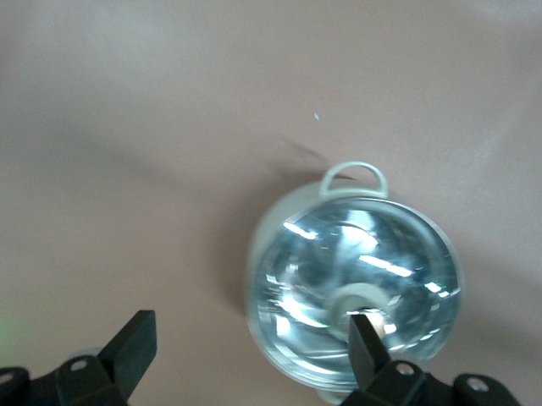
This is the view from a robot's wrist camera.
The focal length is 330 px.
Compared with the spot at 323,205, is the spot at 86,309 farther from the camera?
Yep.

What distance is the spot at 317,327 from the camera at?
I'd say 16.5 inches.

Estimate the camera's range to the spot at 436,206.
Roughly 19.1 inches.

What depth would a depth sensor at the camera report for the spot at 140,195?
That's 18.9 inches.

